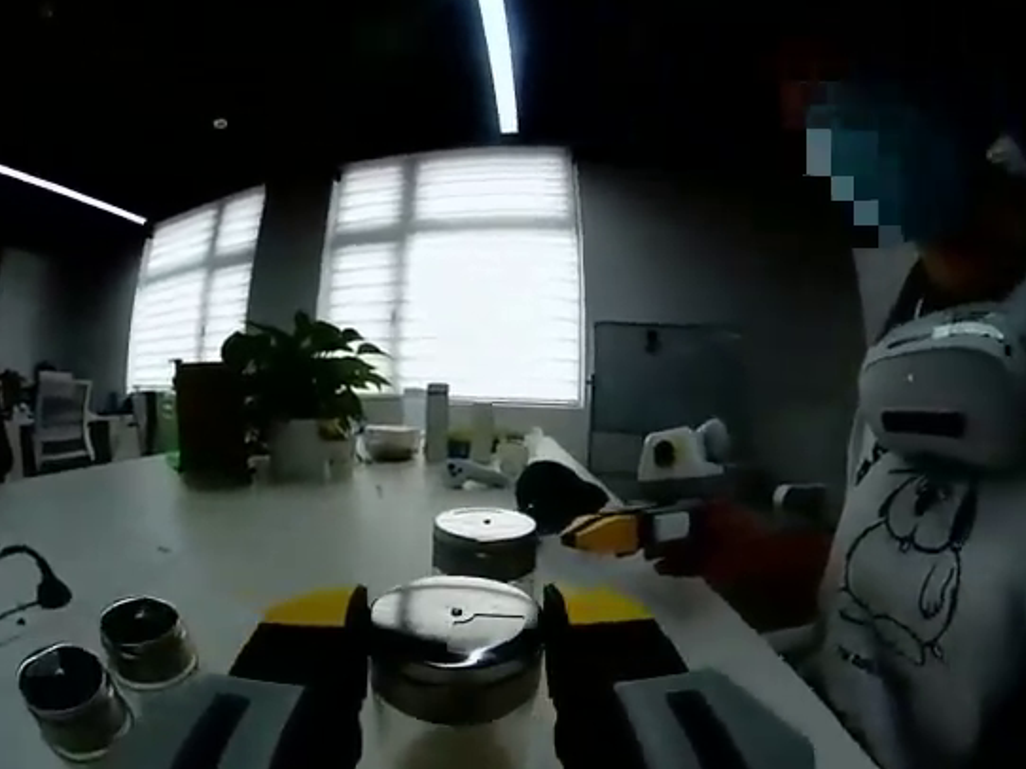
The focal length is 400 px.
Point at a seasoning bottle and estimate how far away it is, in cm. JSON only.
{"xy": [491, 544], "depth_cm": 18.0}
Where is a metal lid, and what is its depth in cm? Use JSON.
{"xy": [423, 663], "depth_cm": 8.0}
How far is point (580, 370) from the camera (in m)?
2.338
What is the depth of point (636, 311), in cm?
219.5
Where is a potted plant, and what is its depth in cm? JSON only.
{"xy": [305, 374], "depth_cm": 81.4}
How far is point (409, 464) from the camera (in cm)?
108.5
